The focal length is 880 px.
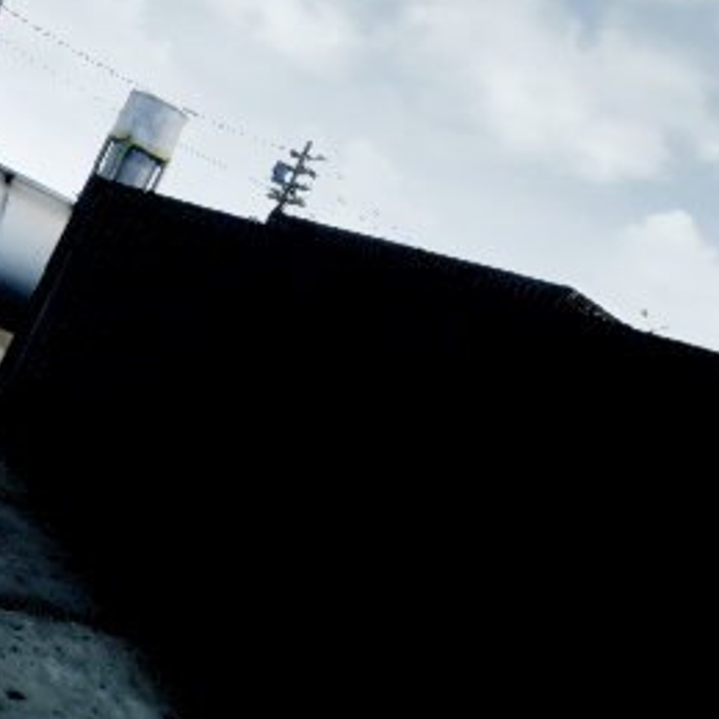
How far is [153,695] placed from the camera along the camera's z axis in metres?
5.41

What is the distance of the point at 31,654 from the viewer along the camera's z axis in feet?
16.6

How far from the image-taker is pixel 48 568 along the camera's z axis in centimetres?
640

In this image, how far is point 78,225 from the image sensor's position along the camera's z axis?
912cm

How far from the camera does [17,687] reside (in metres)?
4.64

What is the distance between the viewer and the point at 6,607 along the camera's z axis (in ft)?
17.8

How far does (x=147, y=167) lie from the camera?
54.0m
